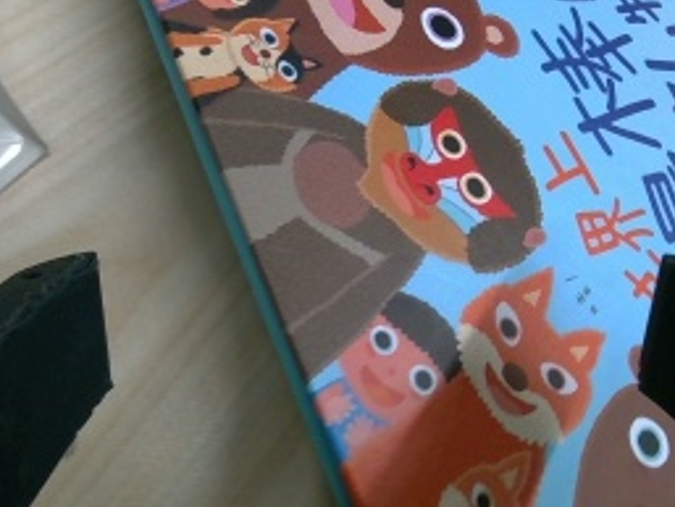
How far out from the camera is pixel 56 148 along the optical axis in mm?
126

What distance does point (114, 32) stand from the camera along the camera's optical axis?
14.0 cm

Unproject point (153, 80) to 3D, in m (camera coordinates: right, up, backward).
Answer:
(-0.046, 0.043, -0.140)

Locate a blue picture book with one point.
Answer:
[502,169]

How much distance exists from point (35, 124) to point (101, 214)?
26 millimetres

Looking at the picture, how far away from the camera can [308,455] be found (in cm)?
12.5

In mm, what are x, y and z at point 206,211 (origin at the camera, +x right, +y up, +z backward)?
(-31, 10, -134)

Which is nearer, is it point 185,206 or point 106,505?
point 106,505

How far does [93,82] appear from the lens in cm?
13.4

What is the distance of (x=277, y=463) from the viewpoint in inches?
4.81

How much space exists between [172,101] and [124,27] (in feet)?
0.077

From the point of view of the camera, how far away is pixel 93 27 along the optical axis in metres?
0.139

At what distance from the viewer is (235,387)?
0.406 feet

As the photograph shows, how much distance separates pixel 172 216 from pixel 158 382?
1.47 inches

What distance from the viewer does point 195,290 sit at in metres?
0.127

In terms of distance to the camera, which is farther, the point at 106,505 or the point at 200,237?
the point at 200,237

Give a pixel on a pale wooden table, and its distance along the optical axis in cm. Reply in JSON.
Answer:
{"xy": [145, 303], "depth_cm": 12.3}

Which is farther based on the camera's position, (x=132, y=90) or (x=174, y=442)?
(x=132, y=90)

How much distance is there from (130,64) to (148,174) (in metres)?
0.030
